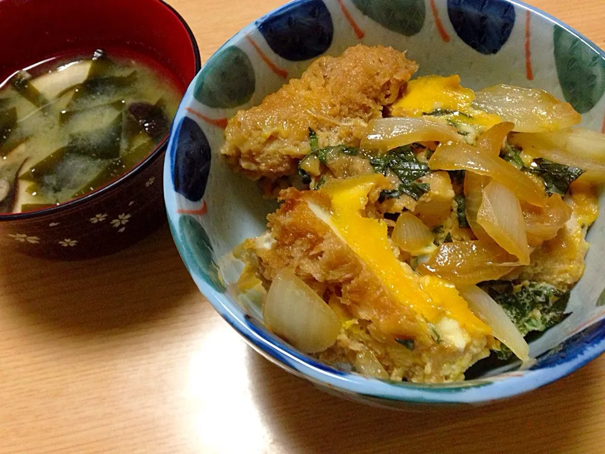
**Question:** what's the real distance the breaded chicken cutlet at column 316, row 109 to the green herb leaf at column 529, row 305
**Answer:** 90 mm

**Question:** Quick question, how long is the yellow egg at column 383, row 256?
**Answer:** 60 mm

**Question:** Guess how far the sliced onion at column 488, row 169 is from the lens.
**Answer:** 216 mm

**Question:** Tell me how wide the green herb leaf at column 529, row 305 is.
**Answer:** 24 mm

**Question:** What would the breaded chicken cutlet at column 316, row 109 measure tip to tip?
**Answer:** 66 mm

